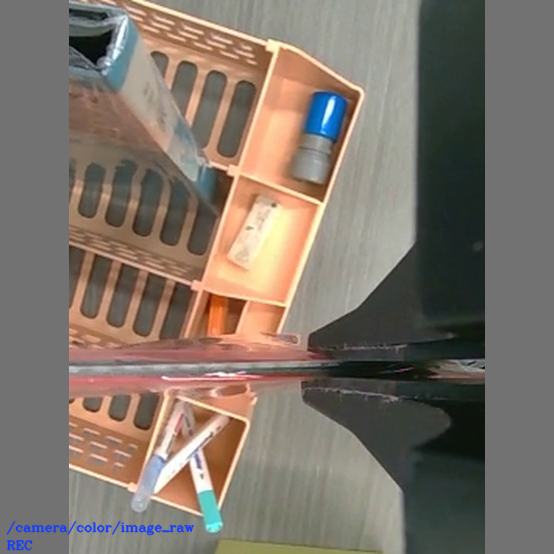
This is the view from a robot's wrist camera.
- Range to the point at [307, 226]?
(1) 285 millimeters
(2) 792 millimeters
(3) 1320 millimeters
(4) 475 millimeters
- 4
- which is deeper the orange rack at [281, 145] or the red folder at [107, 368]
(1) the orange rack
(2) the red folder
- 1
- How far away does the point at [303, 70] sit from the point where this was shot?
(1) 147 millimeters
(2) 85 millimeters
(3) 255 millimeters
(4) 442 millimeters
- 4
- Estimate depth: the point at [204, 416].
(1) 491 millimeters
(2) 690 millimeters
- 1
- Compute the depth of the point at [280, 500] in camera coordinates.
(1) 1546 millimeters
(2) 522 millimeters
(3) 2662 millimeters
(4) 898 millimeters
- 2
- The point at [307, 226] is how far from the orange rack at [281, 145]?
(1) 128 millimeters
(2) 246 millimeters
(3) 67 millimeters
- 3
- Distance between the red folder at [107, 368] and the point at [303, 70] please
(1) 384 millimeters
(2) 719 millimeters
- 1
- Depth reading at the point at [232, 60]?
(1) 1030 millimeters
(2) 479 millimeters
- 2
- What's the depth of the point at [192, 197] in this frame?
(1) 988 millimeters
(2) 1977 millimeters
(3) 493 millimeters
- 3
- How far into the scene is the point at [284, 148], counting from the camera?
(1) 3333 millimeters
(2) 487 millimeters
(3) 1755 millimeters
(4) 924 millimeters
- 2
